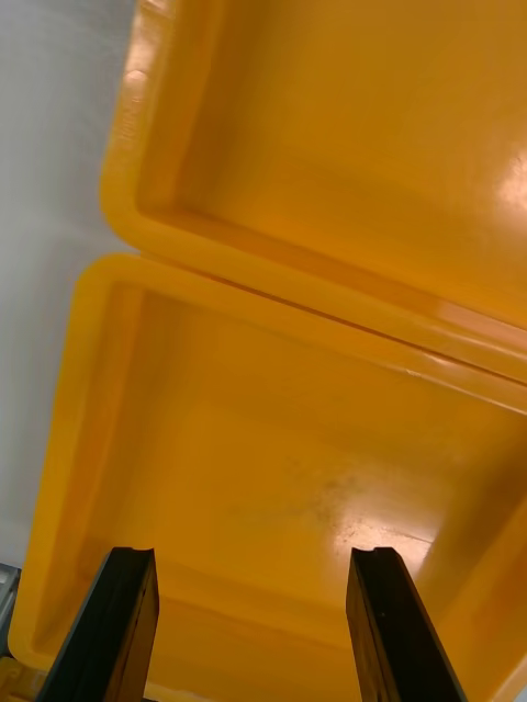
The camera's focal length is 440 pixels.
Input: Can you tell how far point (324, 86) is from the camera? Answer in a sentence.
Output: From the viewpoint of this photo, point (324, 86) is 23.2 cm away.
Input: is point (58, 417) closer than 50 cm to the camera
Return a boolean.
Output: true
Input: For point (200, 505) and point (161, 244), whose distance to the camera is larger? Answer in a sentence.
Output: Between point (200, 505) and point (161, 244), the more distant from the lens is point (200, 505).
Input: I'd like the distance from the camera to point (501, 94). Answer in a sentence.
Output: From the viewpoint of this photo, point (501, 94) is 23.0 cm away.
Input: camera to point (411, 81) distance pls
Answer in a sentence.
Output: From the lens, point (411, 81) is about 22.9 cm away.
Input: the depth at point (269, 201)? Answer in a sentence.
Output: Point (269, 201) is at a depth of 25.3 cm.
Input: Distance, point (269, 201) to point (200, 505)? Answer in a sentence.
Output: The distance from point (269, 201) to point (200, 505) is 22.4 cm.
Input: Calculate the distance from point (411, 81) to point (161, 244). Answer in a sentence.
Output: The actual distance between point (411, 81) and point (161, 244) is close to 16.1 cm.
